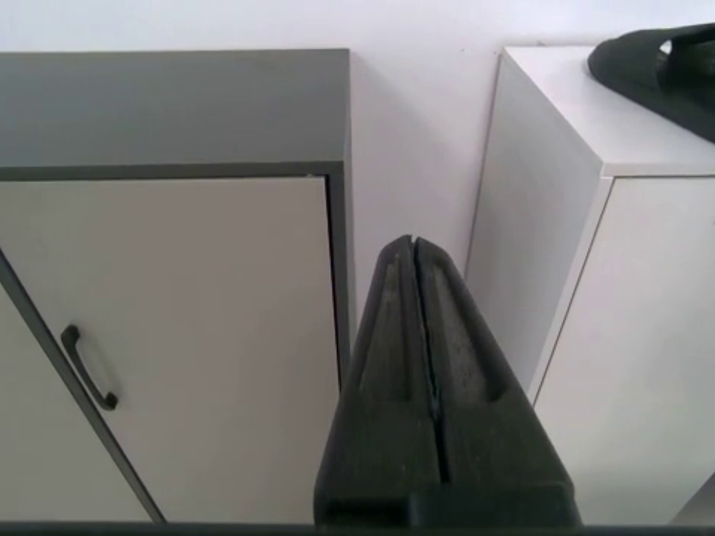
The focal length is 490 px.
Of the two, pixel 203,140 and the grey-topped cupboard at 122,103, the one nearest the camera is pixel 203,140.
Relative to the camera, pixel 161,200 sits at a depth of 31 cm.
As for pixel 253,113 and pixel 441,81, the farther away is pixel 441,81.
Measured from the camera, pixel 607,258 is 33 cm away.
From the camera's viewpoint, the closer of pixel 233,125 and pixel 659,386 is pixel 233,125.
